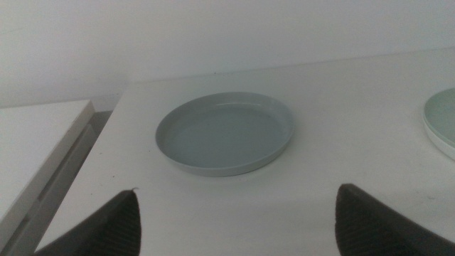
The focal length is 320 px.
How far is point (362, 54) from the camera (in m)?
0.595
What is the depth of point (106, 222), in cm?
9.2
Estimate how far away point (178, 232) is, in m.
0.309
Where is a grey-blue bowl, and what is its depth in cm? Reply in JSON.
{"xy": [227, 133], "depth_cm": 43.7}
